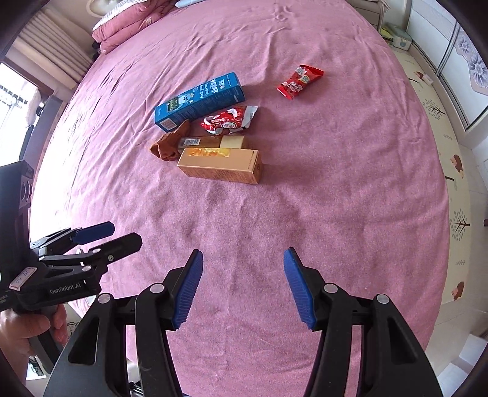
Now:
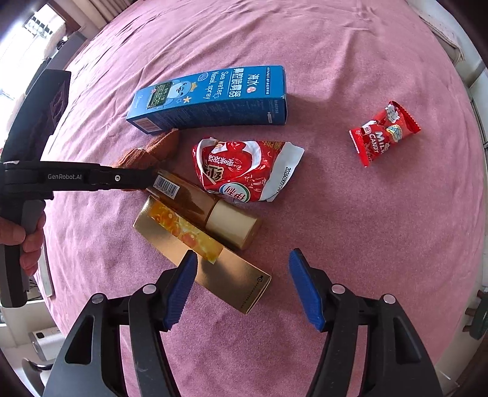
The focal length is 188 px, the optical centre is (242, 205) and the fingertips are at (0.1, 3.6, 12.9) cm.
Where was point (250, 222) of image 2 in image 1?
[240, 137]
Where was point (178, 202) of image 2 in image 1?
[201, 144]
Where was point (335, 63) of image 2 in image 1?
[264, 60]
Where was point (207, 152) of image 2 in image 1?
[210, 119]
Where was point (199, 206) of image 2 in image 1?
[214, 141]
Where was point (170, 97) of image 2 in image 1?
[180, 103]
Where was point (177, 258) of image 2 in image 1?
[209, 164]
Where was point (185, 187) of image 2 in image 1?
[203, 138]
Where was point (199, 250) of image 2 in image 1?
[219, 155]
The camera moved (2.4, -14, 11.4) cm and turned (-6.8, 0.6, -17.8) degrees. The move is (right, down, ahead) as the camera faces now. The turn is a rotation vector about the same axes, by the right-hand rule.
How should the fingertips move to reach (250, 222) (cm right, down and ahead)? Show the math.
Same point in image 1: (240, 137)
Lens distortion: small
Without the rotation = (240, 137) rotated by (6.8, -0.6, 17.8) degrees = (263, 113)
Disparity in y = 113 - 222 = -109 px
Pixels from centre = 113 - 205 = -92 px
Depth = (focal length * move down - pixels from centre * move ahead) / disparity = (188 * (-14) - (-92) * 11.4) / (-109) = (-2632 - (-1048.8)) / (-109) = -1583.2 / (-109) = 14.5 cm
Right of the camera = (x - centre x) * depth / focal length = (250 - 242) * 14.5 / 188 = 0.6 cm
Down from the camera = (y - centre y) * depth / focal length = (222 - 205) * 14.5 / 188 = 1.3 cm
Offset = (right, down, depth) - fingertips = (0.6, 1.3, 14.5) - (0.1, 3.6, 12.9) = (0.5, -2.3, 1.6) cm
Between the fingers? no
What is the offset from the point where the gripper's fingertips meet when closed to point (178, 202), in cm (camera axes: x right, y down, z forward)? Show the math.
Same point in image 1: (201, 144)
Lens distortion: small
Without the rotation = (201, 144) rotated by (6.8, -0.6, 17.8) degrees = (222, 108)
Disparity in y = 108 - 202 = -94 px
Pixels from centre = 108 - 205 = -97 px
Depth = (focal length * move down - pixels from centre * move ahead) / disparity = (188 * (-14) - (-97) * 11.4) / (-94) = (-2632 - (-1105.8)) / (-94) = -1526.2 / (-94) = 16.2 cm
Right of the camera ≈ -5.7 cm
Down from the camera ≈ -0.3 cm
Offset = (right, down, depth) - fingertips = (-5.7, -0.3, 16.2) - (0.1, 3.6, 12.9) = (-5.8, -3.9, 3.3) cm
Between the fingers? no
